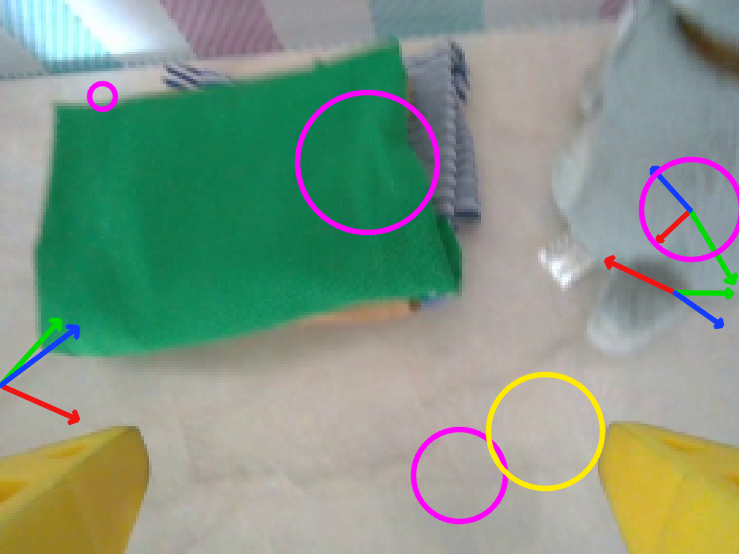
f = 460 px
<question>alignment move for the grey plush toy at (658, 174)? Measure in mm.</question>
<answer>right by 132 mm, then up by 24 mm</answer>
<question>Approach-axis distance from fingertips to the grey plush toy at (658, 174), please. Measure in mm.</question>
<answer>about 138 mm</answer>
